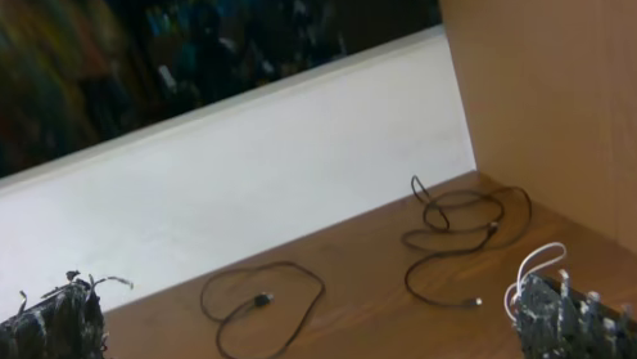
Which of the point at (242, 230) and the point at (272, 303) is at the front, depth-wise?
The point at (272, 303).
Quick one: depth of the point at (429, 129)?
Around 41.4 inches.
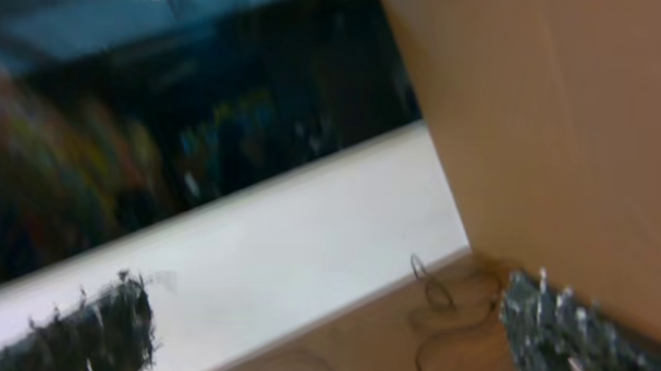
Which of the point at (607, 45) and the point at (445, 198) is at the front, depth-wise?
The point at (607, 45).
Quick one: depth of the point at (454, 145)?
Around 34.6 inches.
